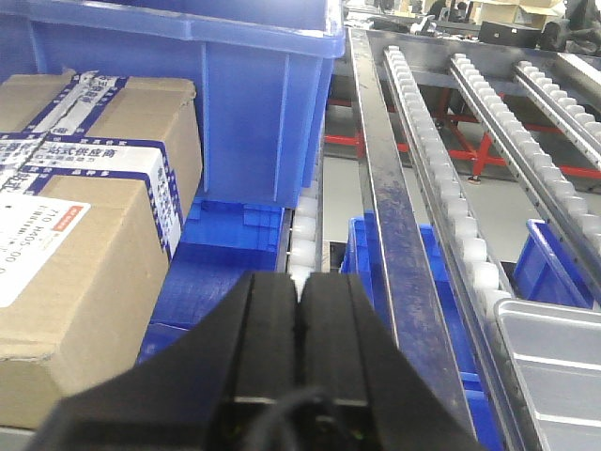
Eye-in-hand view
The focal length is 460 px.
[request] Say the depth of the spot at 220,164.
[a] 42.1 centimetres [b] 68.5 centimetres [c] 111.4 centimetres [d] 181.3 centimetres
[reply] [a] 42.1 centimetres
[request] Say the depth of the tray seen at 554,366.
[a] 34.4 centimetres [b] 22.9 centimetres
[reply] [a] 34.4 centimetres
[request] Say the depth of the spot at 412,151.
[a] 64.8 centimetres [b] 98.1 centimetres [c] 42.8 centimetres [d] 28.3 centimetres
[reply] [a] 64.8 centimetres
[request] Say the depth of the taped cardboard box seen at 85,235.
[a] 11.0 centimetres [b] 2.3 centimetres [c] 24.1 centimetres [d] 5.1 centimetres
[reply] [c] 24.1 centimetres
